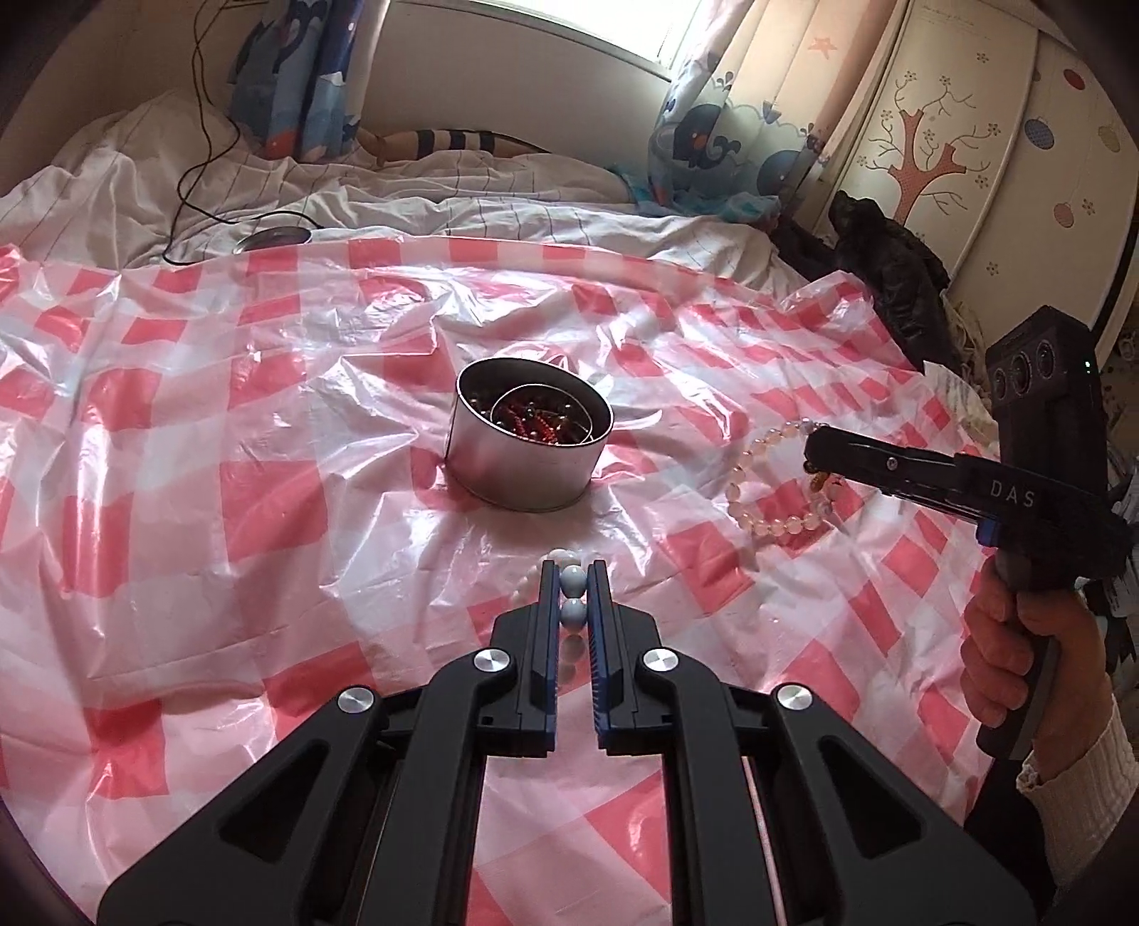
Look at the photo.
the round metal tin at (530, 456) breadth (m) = 0.088
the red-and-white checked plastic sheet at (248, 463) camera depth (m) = 0.181
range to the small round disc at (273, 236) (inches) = 15.2
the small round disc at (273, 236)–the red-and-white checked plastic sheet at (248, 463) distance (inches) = 15.3
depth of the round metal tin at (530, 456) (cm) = 22.9
